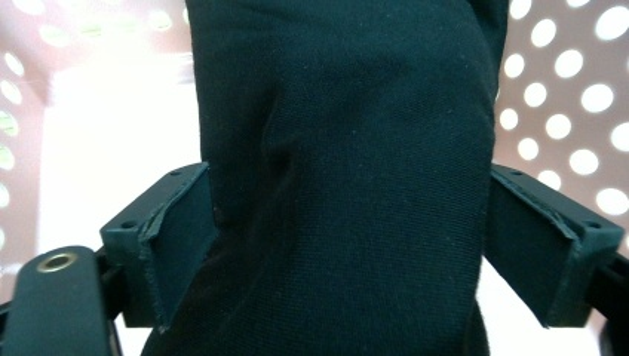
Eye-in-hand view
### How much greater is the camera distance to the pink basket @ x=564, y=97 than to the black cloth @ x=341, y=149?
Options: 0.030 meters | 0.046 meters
0.046 meters

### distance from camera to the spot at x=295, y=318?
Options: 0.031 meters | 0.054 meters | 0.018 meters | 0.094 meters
0.054 meters

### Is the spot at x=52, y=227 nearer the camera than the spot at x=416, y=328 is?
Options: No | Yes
No

